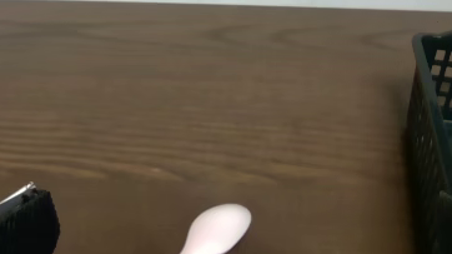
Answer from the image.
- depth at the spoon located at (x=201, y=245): 264 millimetres
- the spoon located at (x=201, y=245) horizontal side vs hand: left
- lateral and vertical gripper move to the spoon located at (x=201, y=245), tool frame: left by 25 millimetres, then down by 148 millimetres
